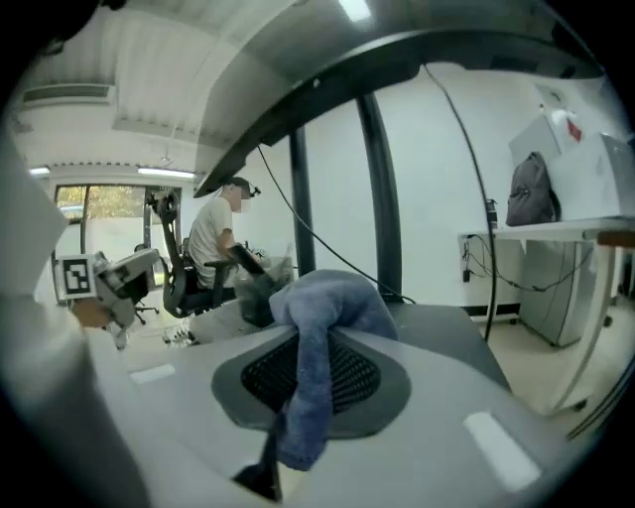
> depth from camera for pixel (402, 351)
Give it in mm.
The camera is 60 mm from pixel (402, 351).
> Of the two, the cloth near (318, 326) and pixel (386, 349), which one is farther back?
The more distant is the cloth near (318, 326).
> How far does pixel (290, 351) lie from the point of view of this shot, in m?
Roughly 0.082 m from the viewpoint.
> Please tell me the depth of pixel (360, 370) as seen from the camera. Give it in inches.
Its depth is about 2.5 in.
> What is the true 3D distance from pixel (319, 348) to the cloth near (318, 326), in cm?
The distance is about 1.5 cm.
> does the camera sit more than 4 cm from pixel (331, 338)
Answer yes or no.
yes
